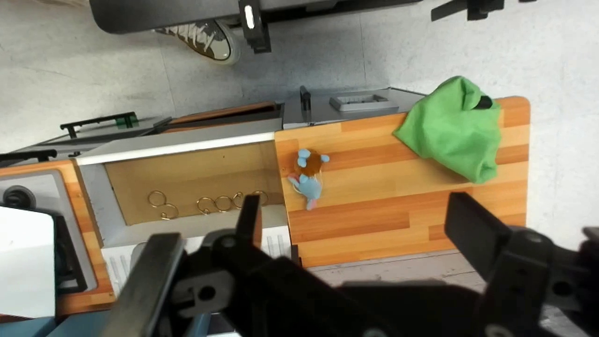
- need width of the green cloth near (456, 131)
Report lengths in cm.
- 13.5 cm
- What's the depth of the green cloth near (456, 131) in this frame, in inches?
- 19.2 in
